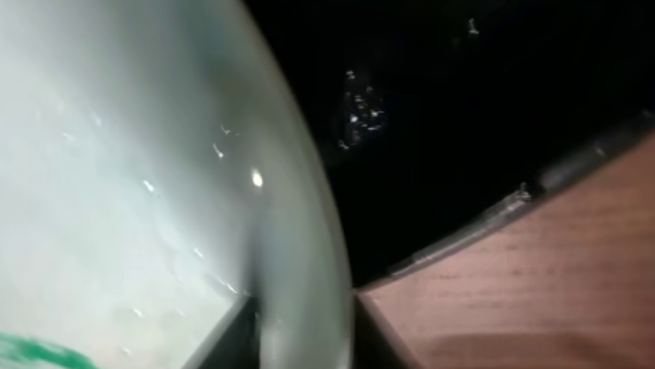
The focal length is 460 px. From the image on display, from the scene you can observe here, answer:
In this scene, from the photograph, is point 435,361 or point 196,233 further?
point 435,361

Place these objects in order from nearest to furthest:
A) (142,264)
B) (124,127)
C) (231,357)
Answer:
(231,357)
(124,127)
(142,264)

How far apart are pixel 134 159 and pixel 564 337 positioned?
0.385 feet

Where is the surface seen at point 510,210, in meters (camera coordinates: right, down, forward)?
(0.038, 0.005, 0.099)

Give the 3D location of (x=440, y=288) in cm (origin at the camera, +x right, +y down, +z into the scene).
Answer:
(2.8, 2.6, 11.9)

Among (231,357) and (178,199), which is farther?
(178,199)

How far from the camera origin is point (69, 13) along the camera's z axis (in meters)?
0.08

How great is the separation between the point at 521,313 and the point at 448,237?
0.03 meters

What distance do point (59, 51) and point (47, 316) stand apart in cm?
8.2

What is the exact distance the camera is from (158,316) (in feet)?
0.41

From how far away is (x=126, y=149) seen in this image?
0.10 metres

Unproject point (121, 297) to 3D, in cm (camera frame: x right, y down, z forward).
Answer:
(-5.6, 3.1, 12.1)

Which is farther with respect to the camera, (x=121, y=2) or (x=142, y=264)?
(x=142, y=264)

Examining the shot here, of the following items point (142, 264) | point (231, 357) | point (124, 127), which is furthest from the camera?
point (142, 264)

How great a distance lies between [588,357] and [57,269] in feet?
0.48

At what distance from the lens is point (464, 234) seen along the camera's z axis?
10.5 centimetres

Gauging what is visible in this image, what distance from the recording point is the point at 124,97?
9.0 cm

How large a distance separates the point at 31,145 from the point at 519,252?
0.11 meters

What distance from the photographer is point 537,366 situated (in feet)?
0.45

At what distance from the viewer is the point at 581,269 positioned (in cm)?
10.8

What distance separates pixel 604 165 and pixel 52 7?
0.11 meters

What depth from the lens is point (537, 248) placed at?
0.345ft

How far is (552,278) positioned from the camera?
111 mm
